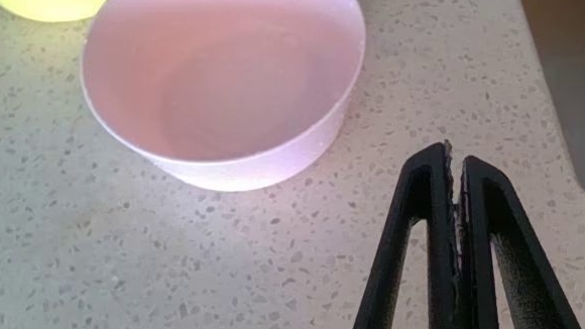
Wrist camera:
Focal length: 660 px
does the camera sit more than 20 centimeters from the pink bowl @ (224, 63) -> yes
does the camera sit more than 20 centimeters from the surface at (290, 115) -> yes
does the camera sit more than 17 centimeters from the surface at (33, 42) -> yes
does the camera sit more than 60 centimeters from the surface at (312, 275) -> no
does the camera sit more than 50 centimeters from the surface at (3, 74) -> no
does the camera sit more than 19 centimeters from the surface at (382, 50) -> yes
